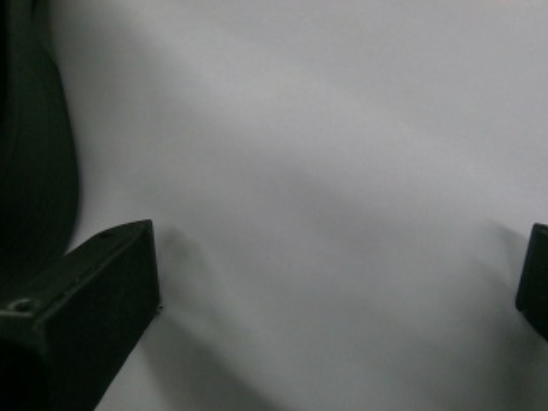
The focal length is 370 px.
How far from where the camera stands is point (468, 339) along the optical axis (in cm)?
10.3

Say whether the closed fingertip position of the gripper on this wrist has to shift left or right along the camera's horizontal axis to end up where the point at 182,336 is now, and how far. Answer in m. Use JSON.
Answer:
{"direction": "left", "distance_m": 0.041}

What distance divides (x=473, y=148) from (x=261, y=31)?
0.095 m

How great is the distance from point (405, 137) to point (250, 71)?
65 mm

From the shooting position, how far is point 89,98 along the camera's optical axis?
5.76 inches

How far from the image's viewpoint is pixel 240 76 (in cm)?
14.6

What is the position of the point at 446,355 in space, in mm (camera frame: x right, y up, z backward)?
(49, -43, -103)

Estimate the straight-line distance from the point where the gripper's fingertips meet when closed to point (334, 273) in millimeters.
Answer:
13

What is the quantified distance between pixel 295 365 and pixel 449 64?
124 millimetres

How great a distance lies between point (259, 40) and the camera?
0.153 metres

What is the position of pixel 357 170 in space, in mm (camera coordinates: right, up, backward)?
(29, 12, -126)

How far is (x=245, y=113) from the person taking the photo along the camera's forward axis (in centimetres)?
13.8

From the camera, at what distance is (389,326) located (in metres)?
0.107

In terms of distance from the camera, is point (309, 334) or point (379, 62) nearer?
point (309, 334)

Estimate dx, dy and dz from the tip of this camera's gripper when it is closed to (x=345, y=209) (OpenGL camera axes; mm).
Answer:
(7, 7, -8)

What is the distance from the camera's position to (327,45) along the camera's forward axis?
149 millimetres

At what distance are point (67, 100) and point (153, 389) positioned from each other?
11.0 centimetres

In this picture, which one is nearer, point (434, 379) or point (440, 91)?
point (434, 379)

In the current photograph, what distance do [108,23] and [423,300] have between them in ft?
0.535

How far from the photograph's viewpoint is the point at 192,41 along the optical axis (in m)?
0.155

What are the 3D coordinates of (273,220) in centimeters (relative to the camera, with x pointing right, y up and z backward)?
(0.0, -0.5, -12.2)

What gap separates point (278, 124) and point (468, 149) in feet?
0.221

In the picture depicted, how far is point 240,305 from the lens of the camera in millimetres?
113

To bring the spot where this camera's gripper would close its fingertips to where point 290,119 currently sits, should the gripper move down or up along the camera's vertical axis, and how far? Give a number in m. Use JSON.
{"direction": "up", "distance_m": 0.040}
